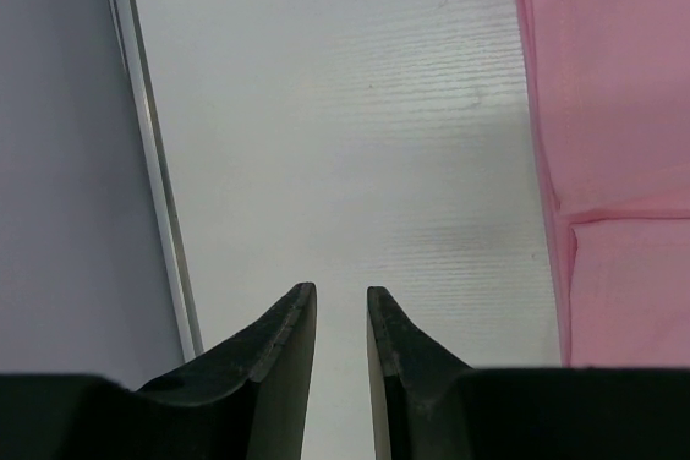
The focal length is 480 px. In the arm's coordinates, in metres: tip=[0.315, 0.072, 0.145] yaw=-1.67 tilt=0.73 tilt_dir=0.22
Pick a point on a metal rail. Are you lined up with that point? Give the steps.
Metal rail: pixel (143, 121)
Spot straight below the gripper: (411, 225)
Error right in the picture ~ -0.185 m
Error up in the picture ~ 0.060 m
Picture right, in the arm's axes = (cos(yaw), sin(yaw)) = (cos(-1.67), sin(-1.67)) = (-0.099, -0.995)
Picture up, in the arm's axes = (-sin(yaw), cos(yaw)) = (0.995, -0.099)
Move = error right * picture right + error up * picture up = -0.185 * (-0.099, -0.995) + 0.060 * (0.995, -0.099) = (0.078, 0.178) m
Target = tip + move = (0.315, 0.072) + (0.078, 0.178) = (0.393, 0.250) m
Length of the move = sqrt(0.078**2 + 0.178**2) = 0.194 m
Lined up (within 0.02 m)? 0.194 >= 0.02, so no
